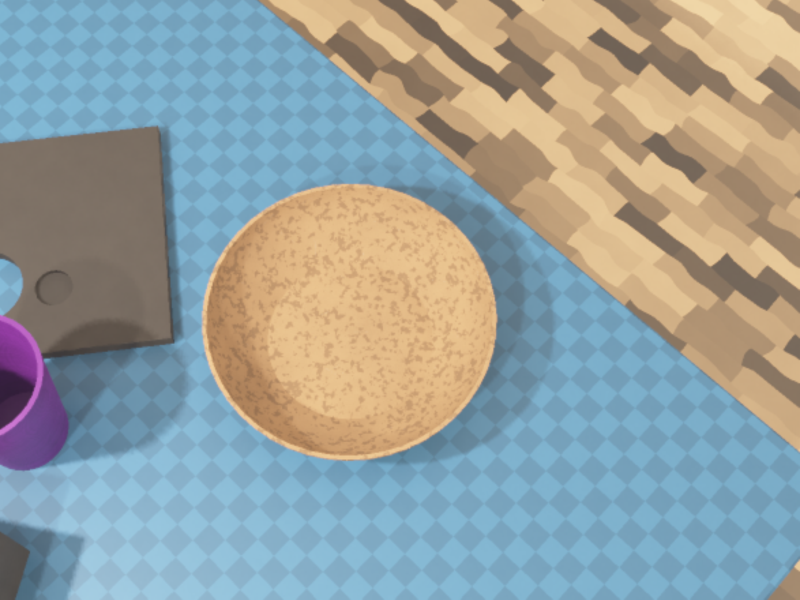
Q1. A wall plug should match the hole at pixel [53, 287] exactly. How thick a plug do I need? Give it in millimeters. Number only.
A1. 26

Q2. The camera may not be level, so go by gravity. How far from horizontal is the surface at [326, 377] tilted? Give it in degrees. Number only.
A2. 0

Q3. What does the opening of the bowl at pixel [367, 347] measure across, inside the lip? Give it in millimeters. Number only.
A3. 181

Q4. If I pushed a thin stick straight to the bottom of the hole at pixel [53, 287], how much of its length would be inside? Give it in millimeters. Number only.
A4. 4

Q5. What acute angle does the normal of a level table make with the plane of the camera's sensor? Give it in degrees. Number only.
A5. 68

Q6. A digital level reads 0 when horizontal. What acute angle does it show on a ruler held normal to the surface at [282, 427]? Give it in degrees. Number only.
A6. 40

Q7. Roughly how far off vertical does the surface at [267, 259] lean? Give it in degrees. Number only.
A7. 45

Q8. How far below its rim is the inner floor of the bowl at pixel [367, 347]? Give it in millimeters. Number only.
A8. 45

